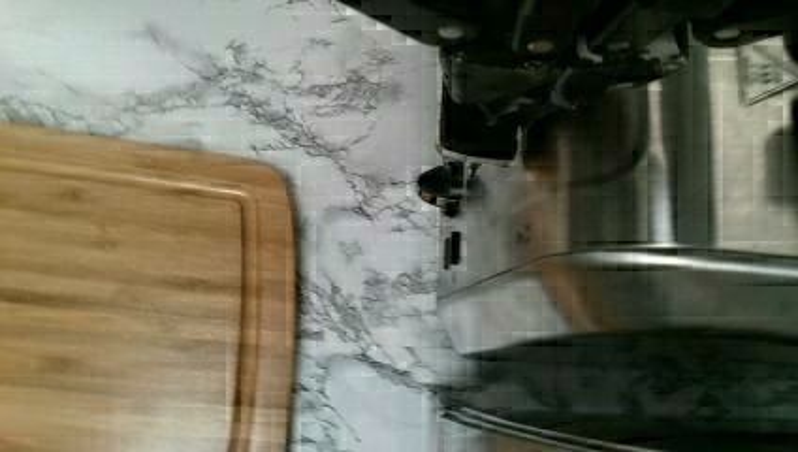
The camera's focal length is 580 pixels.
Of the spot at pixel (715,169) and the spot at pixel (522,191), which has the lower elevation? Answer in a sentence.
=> The spot at pixel (522,191) is lower.
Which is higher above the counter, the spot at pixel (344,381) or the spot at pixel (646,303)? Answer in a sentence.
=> It's the spot at pixel (646,303).
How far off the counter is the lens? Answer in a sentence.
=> The camera is at 32.1 cm.
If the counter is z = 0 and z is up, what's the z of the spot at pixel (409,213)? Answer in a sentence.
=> Its height is 0.0 cm.
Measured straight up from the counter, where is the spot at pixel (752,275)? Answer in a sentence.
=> Its height is 18.5 cm.
